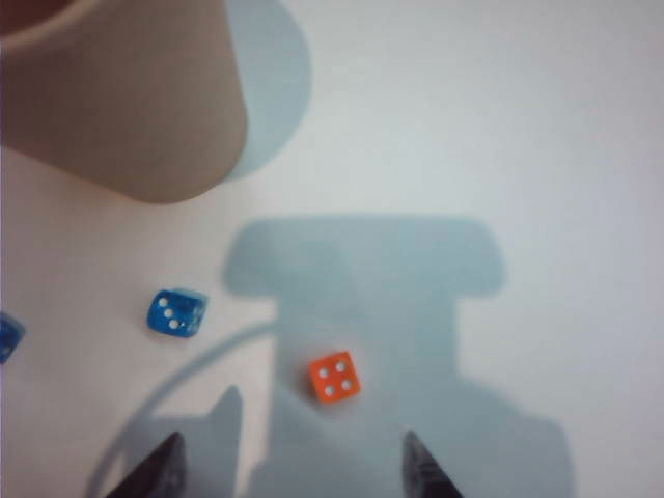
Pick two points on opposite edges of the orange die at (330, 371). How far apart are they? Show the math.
Actual size ~ 1.3 cm
Edge pixels: (326, 355), (339, 401)
Size in pixels = sqrt((339 - 326)**2 + (401 - 355)**2) = 48 px
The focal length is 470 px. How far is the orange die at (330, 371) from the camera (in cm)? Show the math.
Depth = focal length * actual size / size in pixels = 470 * 1.3 / 48 = 12.7 cm
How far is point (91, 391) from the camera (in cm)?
14.1
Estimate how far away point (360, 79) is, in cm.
16.1
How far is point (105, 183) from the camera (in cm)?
12.5
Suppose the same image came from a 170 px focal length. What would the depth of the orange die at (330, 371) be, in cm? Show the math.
Depth = focal length * actual size / size in pixels = 170 * 1.3 / 48 = 4.6 cm
